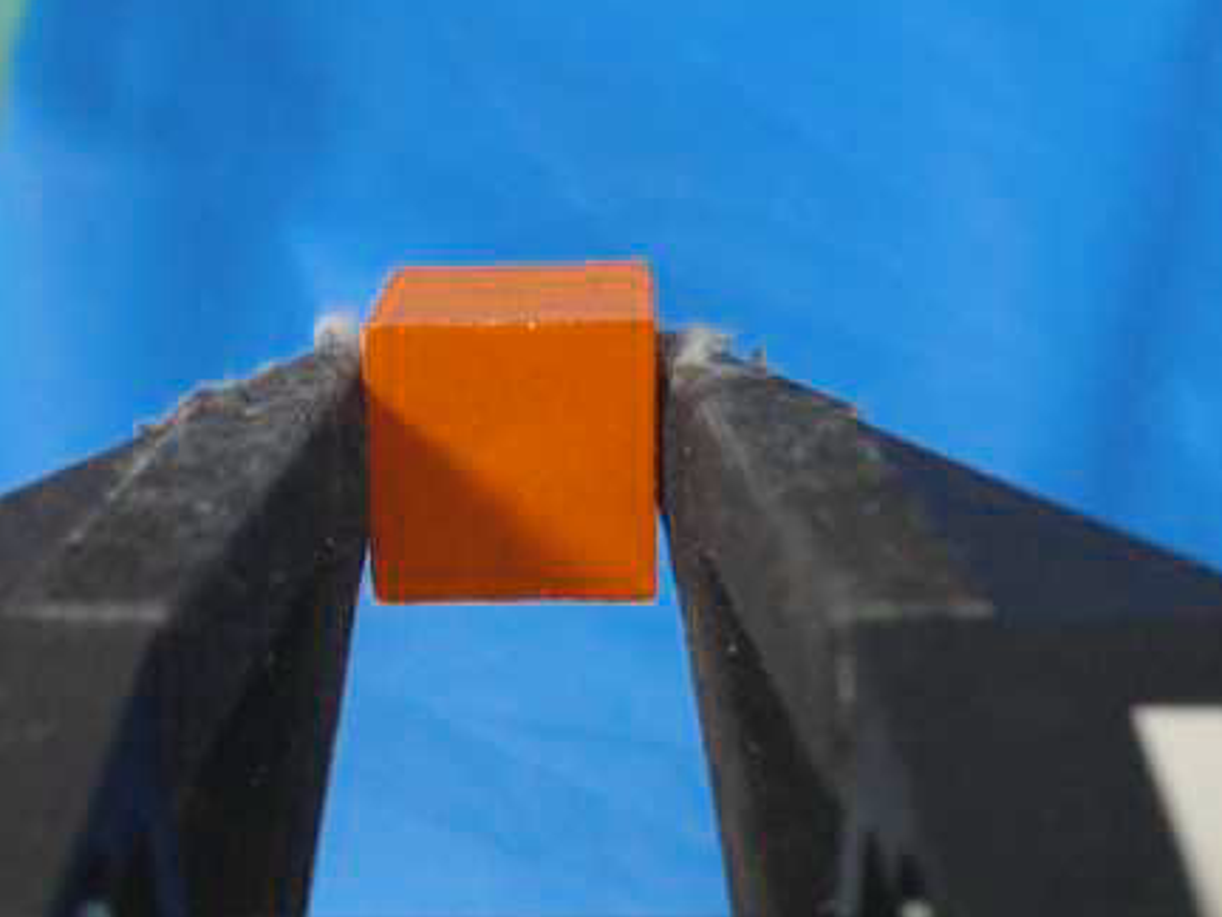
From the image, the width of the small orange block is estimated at 2.4 centimeters.
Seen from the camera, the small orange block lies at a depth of 15.2 centimeters.
